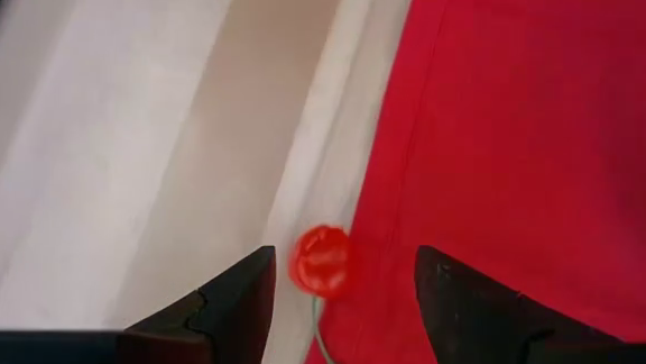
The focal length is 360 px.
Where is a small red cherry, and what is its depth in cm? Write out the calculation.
Pixel: (322, 261)
Opposite edges: (314, 295), (330, 226)
Apparent size = √((330 - 314)² + (295 - 226)²) = 71 px
True size ≈ 2.4 cm
Distance from the camera = focal length × true size / apparent size = 360 × 2.4 / 71 = 12.2 cm
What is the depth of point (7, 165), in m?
0.149
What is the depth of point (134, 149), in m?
0.150
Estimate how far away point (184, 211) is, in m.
0.145
